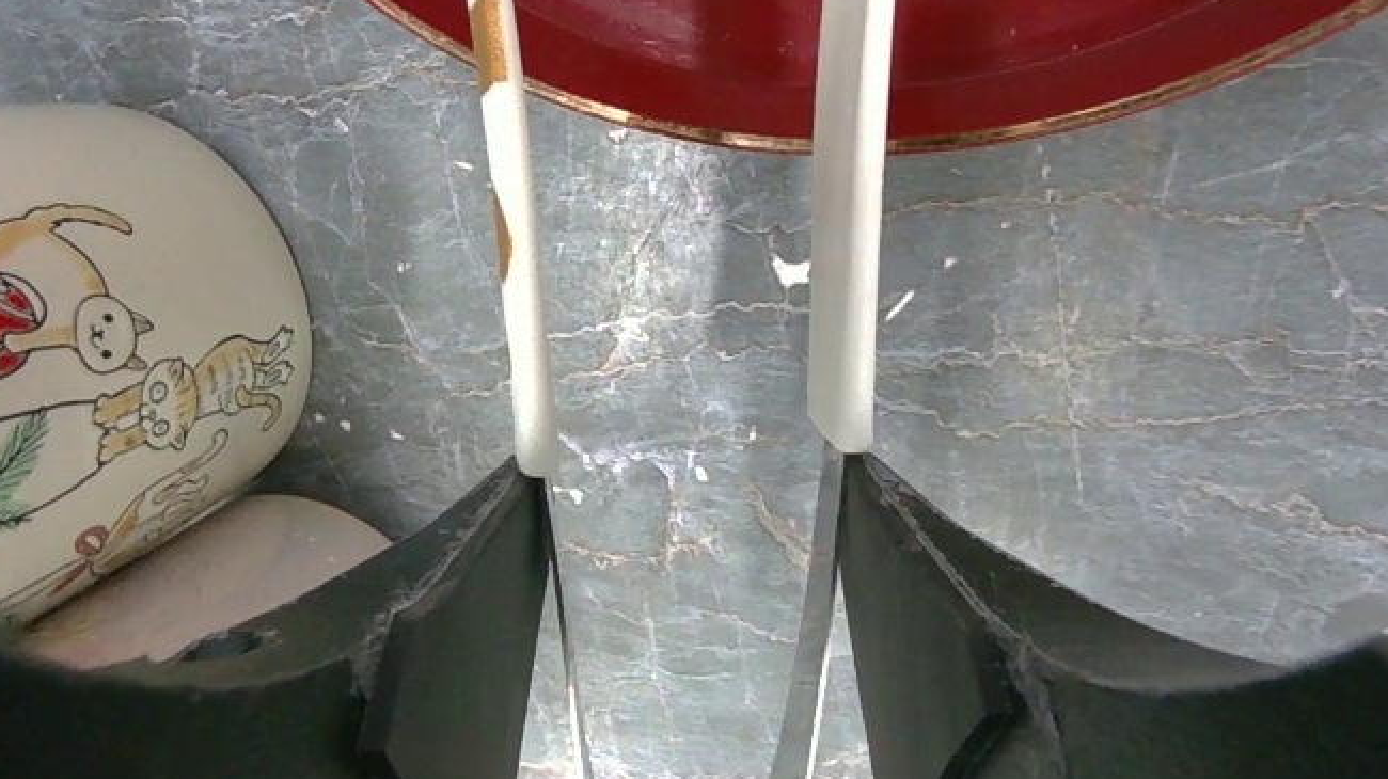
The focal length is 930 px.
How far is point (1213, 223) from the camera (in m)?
0.173
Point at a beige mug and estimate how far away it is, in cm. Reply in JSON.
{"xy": [58, 355], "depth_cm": 15.4}
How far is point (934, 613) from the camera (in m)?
0.089
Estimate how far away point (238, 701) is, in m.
0.049
